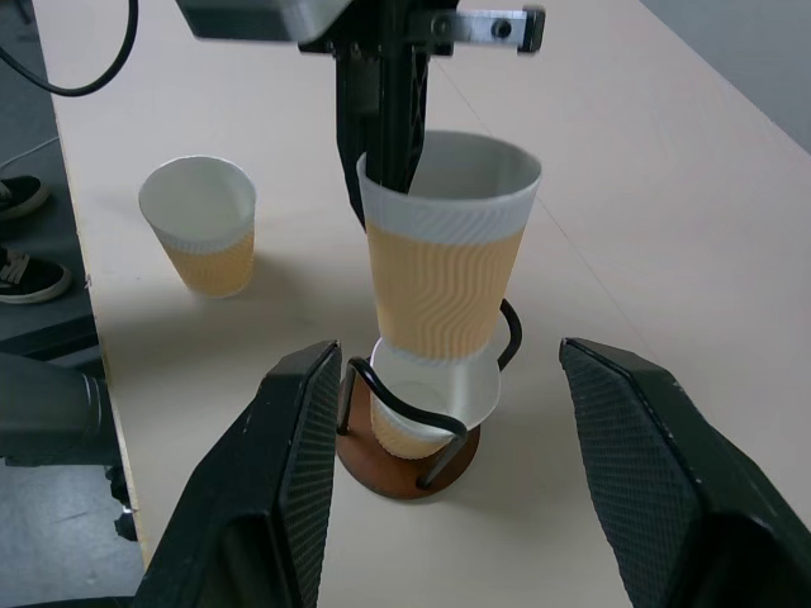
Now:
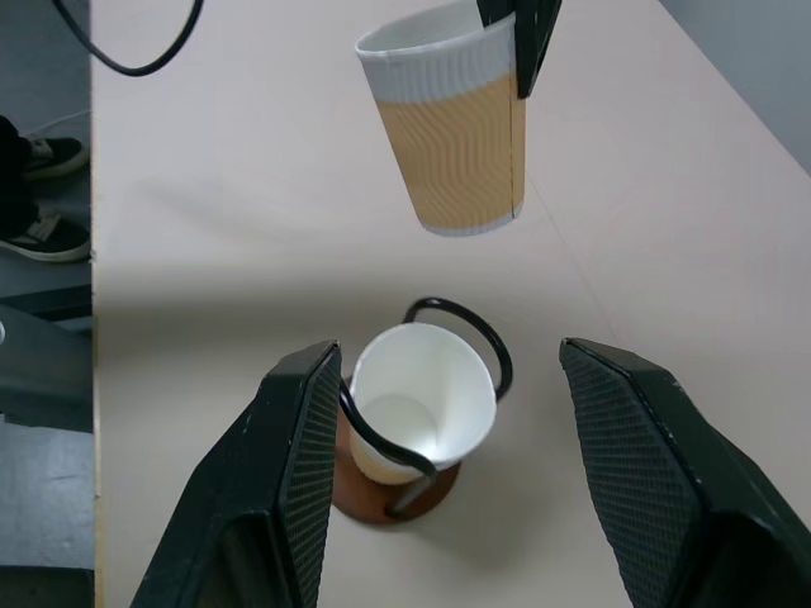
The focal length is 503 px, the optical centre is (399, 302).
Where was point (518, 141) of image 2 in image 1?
moved
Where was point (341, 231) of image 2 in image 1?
[329, 225]
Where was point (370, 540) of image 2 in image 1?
[406, 514]
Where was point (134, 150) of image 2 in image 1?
[111, 173]
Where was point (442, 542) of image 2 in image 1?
[475, 505]
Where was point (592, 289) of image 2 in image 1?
[577, 248]
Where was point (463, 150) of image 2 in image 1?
moved
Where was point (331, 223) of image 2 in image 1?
[317, 219]
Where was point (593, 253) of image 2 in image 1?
[573, 214]
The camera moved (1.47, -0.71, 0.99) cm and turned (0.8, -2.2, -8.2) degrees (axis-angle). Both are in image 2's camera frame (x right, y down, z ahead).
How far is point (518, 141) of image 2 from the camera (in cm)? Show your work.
Match in image 1: it moved, so can't triangulate
Depth ≈ 23.2 cm
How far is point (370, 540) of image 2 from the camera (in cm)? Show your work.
Match in image 1: (406, 514)
Lens distortion: small
With the camera's turn undone = (406, 514) rotated by (-0.8, 2.2, 8.2) degrees = (394, 523)
Shift in x = 394 − 370 = 24 px
Pixels from centre = 394 − 399 = -5 px
Depth = (focal length × move right − pixels from centre × move ahead) / shift = (503 × 1.47 − (-5) × 0.99) / 24 = (739.41 − (-4.95)) / 24 = 744.36 / 24 = 31.0 cm
